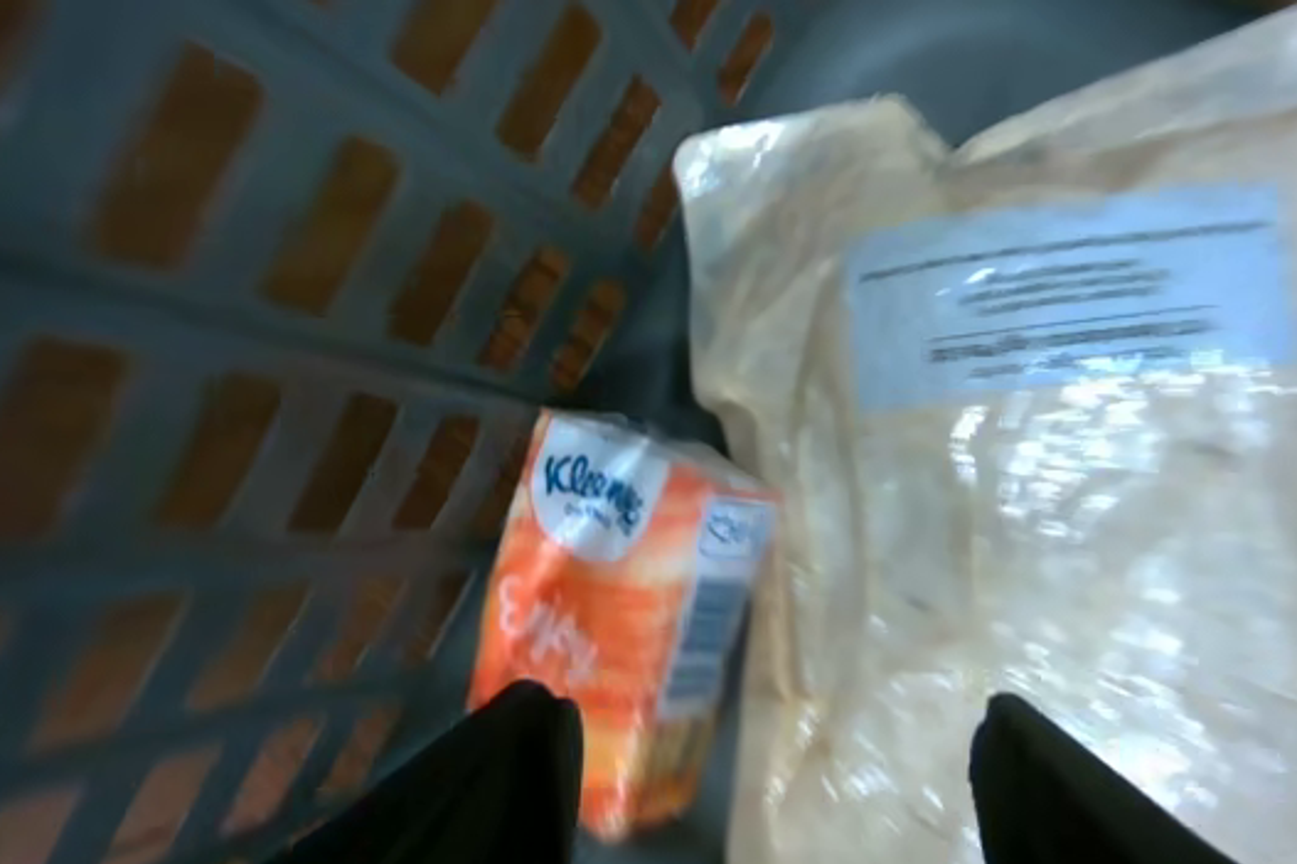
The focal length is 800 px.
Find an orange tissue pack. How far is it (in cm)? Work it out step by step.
Position in the image: (609, 614)
Edges: (489, 596), (726, 663)
Span in pixels = √((726 − 489)² + (663 − 596)²) = 246 px
Actual span ≈ 4.9 cm
Depth = focal length × actual span ÷ span in pixels = 800 × 4.9 ÷ 246 = 15.9 cm
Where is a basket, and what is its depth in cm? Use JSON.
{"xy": [249, 321], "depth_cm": 10.6}
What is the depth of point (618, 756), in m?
0.152
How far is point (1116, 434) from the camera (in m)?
0.138
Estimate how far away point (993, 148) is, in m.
0.165
